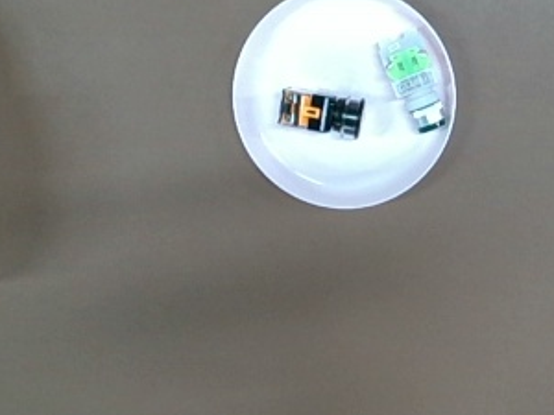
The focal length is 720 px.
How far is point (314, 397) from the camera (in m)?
0.66
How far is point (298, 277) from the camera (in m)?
0.64
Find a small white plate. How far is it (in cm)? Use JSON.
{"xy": [316, 43], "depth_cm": 59.1}
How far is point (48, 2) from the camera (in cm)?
60.9
